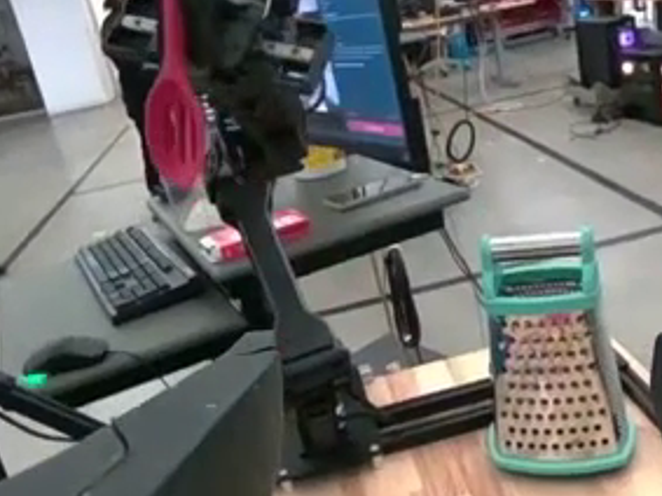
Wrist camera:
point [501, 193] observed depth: 4.26 m
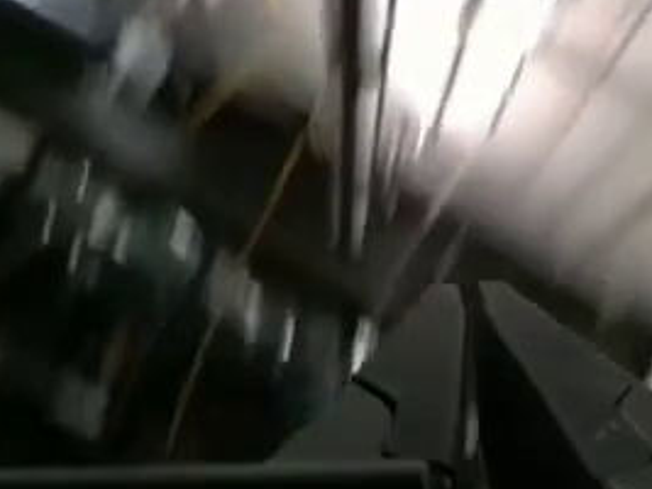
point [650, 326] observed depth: 5.04 m
